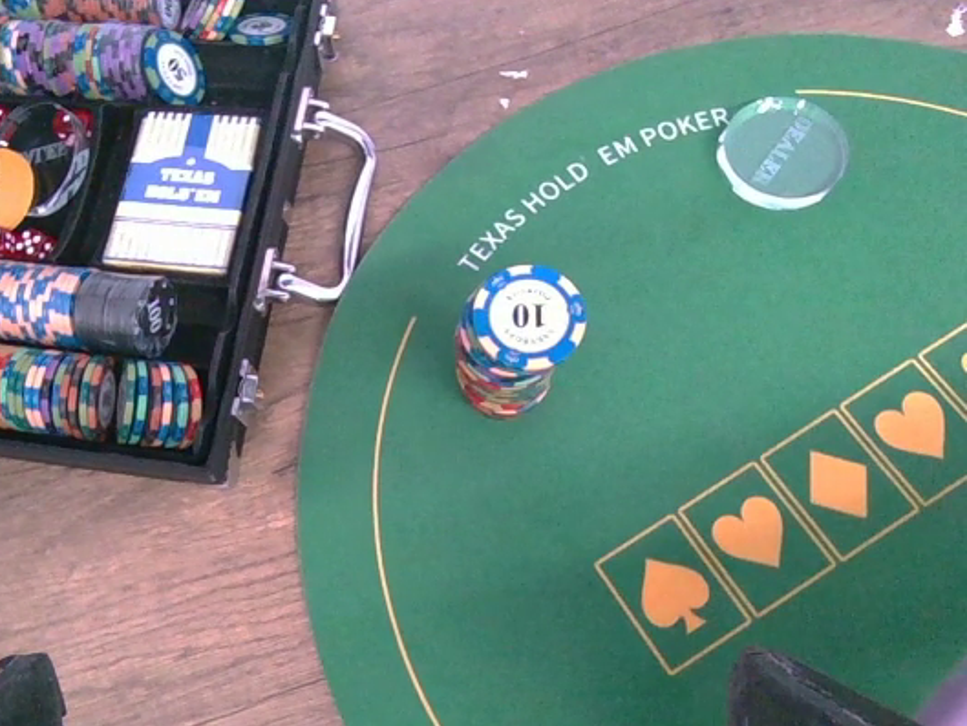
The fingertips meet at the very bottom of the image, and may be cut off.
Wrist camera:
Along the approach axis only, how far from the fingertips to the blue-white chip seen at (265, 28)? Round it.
38 centimetres
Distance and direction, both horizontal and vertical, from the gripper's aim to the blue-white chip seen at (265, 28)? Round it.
7 centimetres to the left / 11 centimetres up
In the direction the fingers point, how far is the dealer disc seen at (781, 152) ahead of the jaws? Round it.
31 centimetres
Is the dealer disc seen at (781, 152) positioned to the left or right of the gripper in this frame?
Right
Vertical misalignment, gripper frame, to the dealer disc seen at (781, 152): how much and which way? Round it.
5 centimetres up
